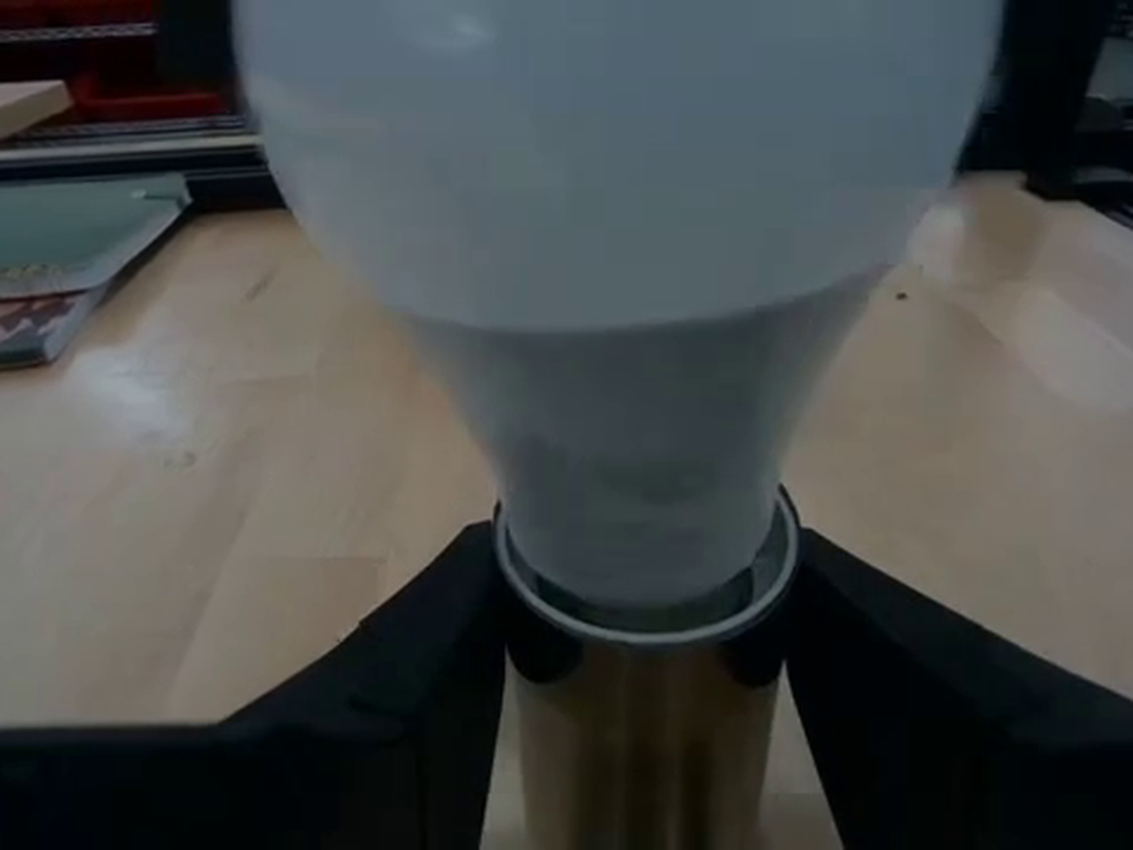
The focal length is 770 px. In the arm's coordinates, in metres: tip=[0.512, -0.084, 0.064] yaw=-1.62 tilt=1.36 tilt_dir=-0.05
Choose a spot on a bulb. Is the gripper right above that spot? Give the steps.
Bulb: at (621, 180)
Going straight down, the gripper lands at: (633, 827)
Error right in the picture ≈ -0.006 m
Error up in the picture ≈ -0.029 m, after correcting for the viewing angle (in raw pixels, the point is above the landing spot)
Picture right, in the arm's axes = (cos(yaw), sin(yaw)) = (cos(-1.62), sin(-1.62)) = (-0.049, -0.999)
Picture up, in the arm's axes = (-sin(yaw), cos(yaw)) = (0.999, -0.049)
Move = error right * picture right + error up * picture up = -0.006 * (-0.049, -0.999) + (-0.029) * (0.999, -0.049) = (-0.029, 0.007) m
Goal = tip + move = (0.512, -0.084) + (-0.029, 0.007) = (0.483, -0.077) m
Distance to move = sqrt((-0.029)^2 + 0.007^2) = 0.030 m
Lined up (within 0.02 m)? 0.030 >= 0.02, so no
